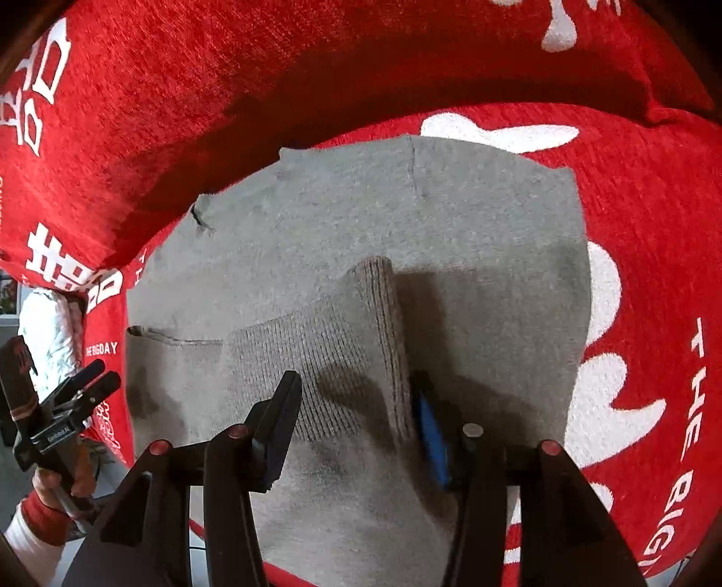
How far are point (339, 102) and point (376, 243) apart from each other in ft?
0.351

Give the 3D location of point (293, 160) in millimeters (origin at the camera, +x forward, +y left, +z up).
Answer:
(200, 50, 120)

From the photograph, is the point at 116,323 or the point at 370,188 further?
the point at 116,323

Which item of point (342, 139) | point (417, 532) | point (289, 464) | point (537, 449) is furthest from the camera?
point (342, 139)

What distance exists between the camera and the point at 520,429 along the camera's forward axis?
10.2cm

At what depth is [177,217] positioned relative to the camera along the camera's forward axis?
0.296 m

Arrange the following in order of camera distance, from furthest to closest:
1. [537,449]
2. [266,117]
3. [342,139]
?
[342,139]
[266,117]
[537,449]

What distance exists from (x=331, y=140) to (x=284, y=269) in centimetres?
11.5

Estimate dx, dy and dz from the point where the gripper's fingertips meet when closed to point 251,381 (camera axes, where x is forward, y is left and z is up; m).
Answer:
(0.023, 0.062, -0.007)

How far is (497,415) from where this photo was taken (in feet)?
0.357

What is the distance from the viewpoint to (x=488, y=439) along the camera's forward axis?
0.068 metres

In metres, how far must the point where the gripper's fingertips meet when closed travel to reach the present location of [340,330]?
0.027

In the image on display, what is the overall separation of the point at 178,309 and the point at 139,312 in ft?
0.396

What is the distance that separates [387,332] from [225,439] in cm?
7.2

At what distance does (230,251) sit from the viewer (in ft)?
0.726

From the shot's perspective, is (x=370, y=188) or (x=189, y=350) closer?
(x=370, y=188)

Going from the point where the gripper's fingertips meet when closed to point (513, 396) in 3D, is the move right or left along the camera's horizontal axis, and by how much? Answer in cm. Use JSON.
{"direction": "right", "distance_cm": 7.2}

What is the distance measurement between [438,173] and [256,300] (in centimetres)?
15.2

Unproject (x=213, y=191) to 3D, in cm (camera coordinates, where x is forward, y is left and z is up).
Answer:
(25.4, 15.3, 12.6)

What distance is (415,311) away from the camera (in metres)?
0.140

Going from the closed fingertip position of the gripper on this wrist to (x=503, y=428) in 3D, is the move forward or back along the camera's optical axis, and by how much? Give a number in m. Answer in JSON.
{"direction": "back", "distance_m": 0.024}

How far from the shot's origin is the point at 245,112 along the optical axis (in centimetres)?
14.8

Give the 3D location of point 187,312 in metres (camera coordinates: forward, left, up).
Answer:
(0.233, 0.161, -0.004)

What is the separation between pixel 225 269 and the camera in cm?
22.0

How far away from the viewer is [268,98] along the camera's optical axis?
13.9 cm

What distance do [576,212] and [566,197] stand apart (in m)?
0.010

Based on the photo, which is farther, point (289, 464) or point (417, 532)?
point (289, 464)
